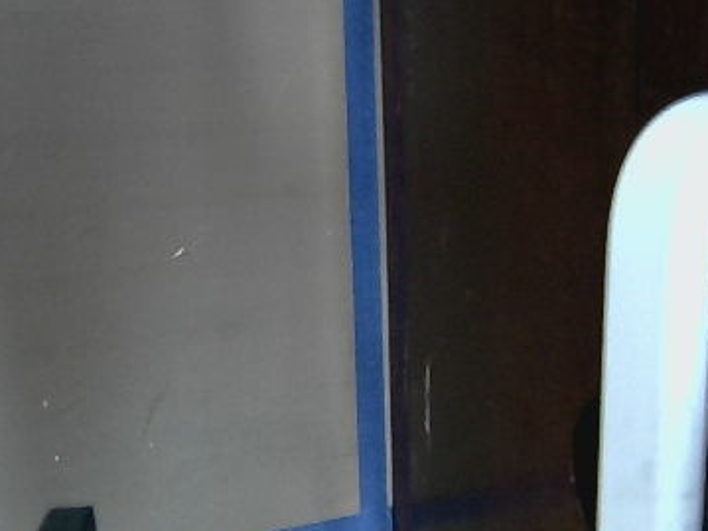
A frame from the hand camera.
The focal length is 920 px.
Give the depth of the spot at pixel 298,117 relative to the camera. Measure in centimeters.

27 cm or so.

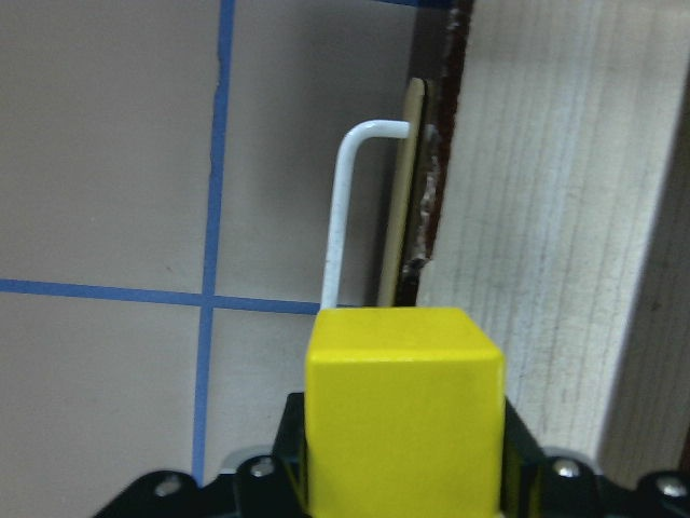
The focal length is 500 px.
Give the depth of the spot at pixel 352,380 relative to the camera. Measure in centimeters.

12 cm or so.

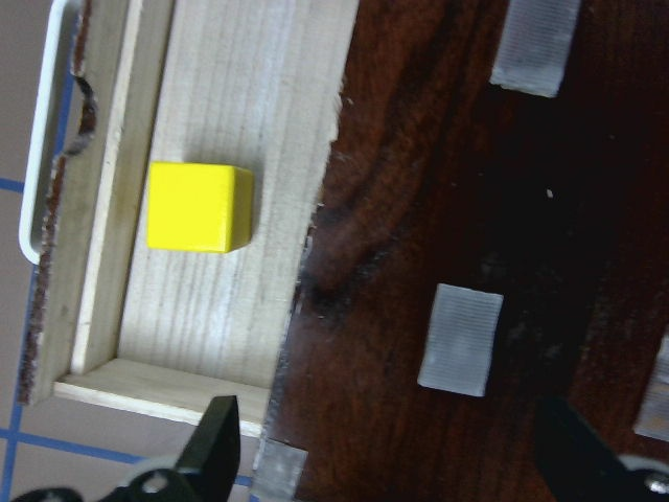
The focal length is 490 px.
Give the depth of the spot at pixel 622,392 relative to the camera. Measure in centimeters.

24 cm or so.

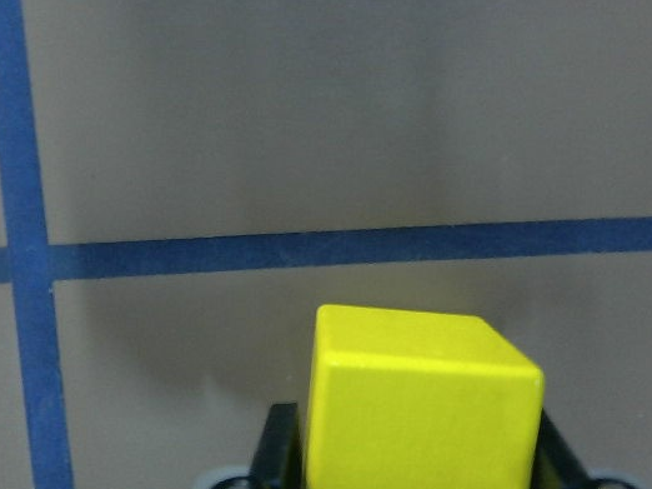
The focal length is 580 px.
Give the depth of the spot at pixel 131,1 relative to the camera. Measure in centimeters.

16 cm or so.

